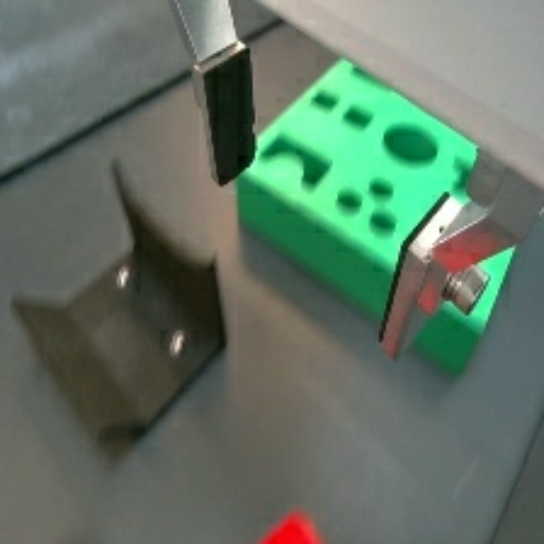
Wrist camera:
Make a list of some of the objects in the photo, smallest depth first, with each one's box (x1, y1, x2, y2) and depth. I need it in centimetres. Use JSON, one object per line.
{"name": "black metal bracket", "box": [15, 165, 226, 454], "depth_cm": 29.6}
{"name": "green block with holes", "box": [238, 61, 512, 372], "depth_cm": 33.0}

